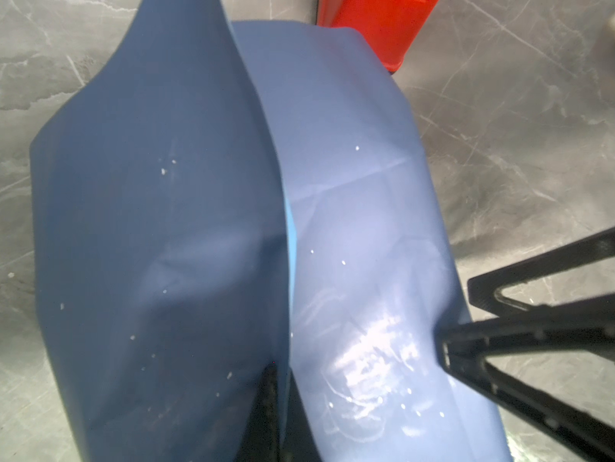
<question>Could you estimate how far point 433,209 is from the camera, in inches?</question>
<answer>About 4.5 inches.</answer>
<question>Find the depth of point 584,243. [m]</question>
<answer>Around 0.137 metres.</answer>
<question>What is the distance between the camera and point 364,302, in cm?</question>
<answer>Maybe 10.2 centimetres.</answer>
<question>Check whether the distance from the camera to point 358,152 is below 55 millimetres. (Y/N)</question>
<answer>N.</answer>
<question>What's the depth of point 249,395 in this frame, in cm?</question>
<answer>I'd say 9.1 centimetres.</answer>
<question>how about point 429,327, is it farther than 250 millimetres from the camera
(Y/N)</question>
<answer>N.</answer>
